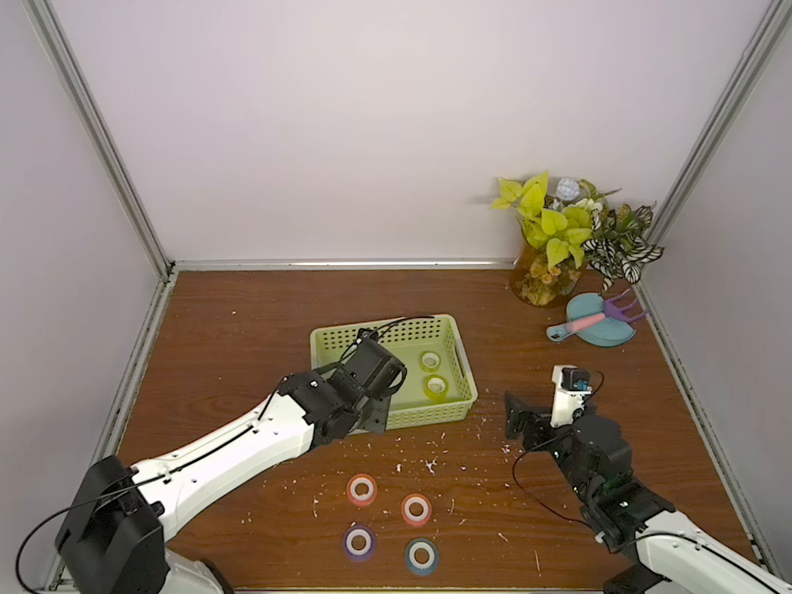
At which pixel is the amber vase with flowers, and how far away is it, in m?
(542, 283), 1.099 m
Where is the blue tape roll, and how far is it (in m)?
(422, 553), 0.810 m
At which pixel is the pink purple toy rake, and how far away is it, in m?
(611, 311), 1.133 m
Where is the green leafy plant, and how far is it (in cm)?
(609, 241), 91.0 cm
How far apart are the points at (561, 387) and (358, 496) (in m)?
0.394
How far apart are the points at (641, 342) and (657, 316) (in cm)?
14.2
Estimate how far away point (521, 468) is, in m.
0.753
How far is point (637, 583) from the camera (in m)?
0.660
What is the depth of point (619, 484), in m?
0.646
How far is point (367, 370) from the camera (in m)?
0.619
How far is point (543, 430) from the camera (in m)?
0.751
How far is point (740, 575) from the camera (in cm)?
49.6
